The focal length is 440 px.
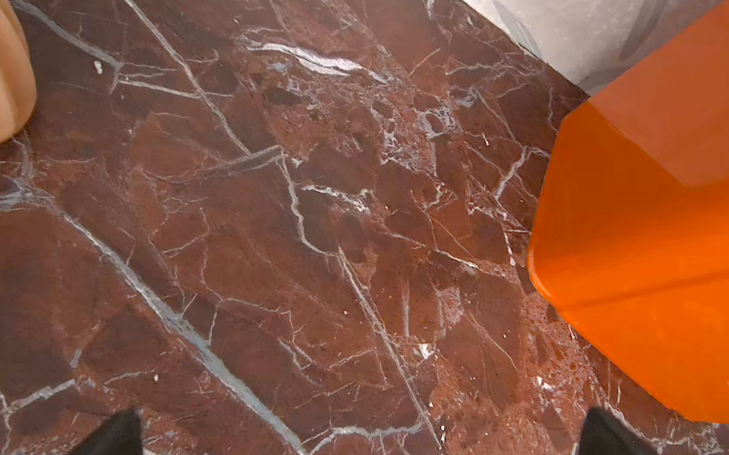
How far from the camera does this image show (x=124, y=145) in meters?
0.266

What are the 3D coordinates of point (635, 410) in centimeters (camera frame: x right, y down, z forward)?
(23.5, 14.6, 40.3)

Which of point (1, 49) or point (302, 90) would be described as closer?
point (1, 49)

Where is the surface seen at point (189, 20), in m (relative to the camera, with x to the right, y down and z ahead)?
(-0.129, -0.143, 0.311)

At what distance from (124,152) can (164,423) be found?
0.146 meters

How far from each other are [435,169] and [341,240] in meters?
0.114

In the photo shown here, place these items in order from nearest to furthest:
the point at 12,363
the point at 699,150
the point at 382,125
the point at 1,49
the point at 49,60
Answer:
the point at 1,49, the point at 12,363, the point at 49,60, the point at 699,150, the point at 382,125

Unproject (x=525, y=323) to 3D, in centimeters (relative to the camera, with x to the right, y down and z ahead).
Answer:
(13.2, 7.2, 37.4)

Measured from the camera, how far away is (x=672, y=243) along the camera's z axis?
0.941 ft

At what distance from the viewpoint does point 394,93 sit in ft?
1.261

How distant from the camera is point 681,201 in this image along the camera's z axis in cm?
28.3

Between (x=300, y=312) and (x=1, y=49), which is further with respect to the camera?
(x=300, y=312)

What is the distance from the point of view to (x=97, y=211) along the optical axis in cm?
25.0

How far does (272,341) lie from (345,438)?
70 millimetres

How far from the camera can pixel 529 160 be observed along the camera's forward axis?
444mm

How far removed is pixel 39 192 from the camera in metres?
0.238

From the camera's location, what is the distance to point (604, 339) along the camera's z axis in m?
0.384

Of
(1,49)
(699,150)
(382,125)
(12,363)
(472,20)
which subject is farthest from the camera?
(472,20)

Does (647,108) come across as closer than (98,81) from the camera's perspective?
No

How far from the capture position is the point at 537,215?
16.45 inches

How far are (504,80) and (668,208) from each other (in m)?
0.229

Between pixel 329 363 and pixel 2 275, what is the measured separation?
0.594 feet

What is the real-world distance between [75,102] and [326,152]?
0.164m
